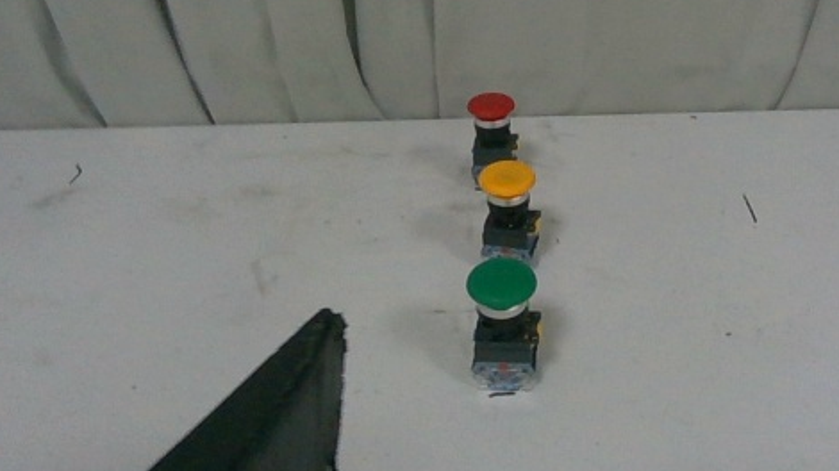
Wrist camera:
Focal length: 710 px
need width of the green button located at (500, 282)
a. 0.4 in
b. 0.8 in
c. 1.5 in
c
